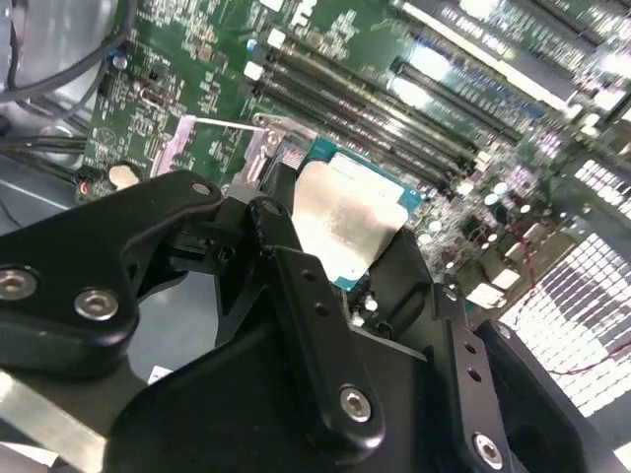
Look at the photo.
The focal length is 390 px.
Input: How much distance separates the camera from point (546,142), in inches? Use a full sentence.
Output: The distance between the lens and point (546,142) is 9.8in.
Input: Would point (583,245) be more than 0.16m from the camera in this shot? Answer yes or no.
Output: Yes.
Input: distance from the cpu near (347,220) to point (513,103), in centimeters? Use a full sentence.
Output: The direct distance between the cpu near (347,220) and point (513,103) works out to 16.3cm.
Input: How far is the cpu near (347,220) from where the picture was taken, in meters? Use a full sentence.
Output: Seen from the camera, the cpu near (347,220) lies at a depth of 0.141m.
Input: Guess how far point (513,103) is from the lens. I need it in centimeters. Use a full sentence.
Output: From the lens, point (513,103) is about 23.6cm away.
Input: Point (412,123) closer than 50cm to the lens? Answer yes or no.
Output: Yes.
